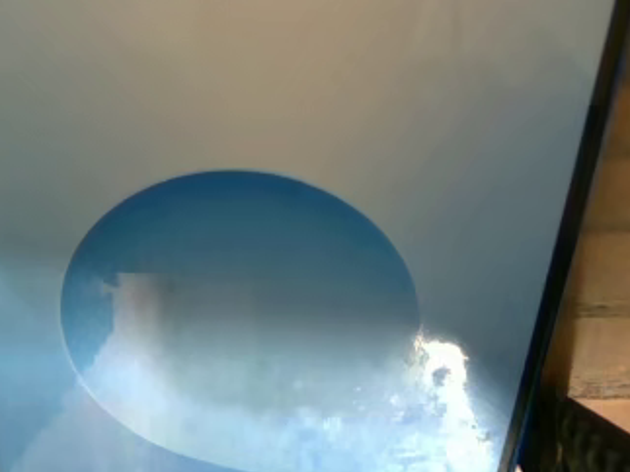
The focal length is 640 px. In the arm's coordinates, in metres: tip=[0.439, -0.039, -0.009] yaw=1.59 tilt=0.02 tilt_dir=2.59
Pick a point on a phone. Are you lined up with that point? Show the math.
Phone: at (244, 88)
Where the gripper would land: (258, 431)
Error right in the image ≈ -0.002 m
Error up in the image ≈ 0.054 m
Image right, in the arm's axes = (cos(yaw), sin(yaw)) = (cos(1.59), sin(1.59)) = (-0.019, 1.000)
Image up, in the arm's axes = (-sin(yaw), cos(yaw)) = (-1.000, -0.019)
Move = error right × image right + error up × image up = -0.002 × (-0.019, 1.000) + 0.054 × (-1.000, -0.019) = (-0.054, -0.003) m
New position = tip + move = (0.439, -0.039) + (-0.054, -0.003) = (0.385, -0.042) m
Distance to move = √((-0.054)² + (-0.003)²) = 0.054 m
Lined up (within 0.02 m)? 0.054 ≥ 0.02, so no
